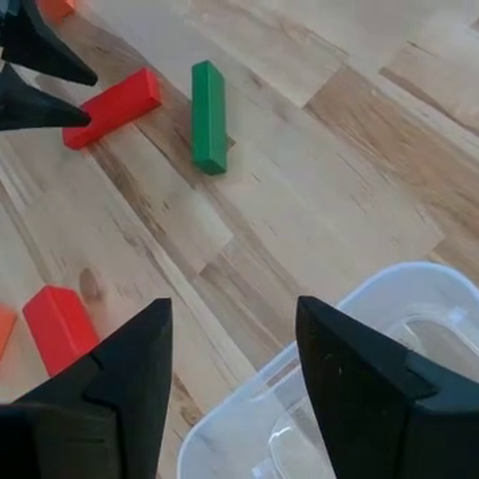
If this photo were rotated a quarter turn counterclockwise, would the red block @ [129, 99] end up below or above the long green block @ [209, 85]?
Answer:
Below
Sweeping the red block @ [129, 99] closer to the long green block @ [209, 85]: fingers go on which side of the red block @ [129, 99], left or right, in the camera view?
Answer:
Left
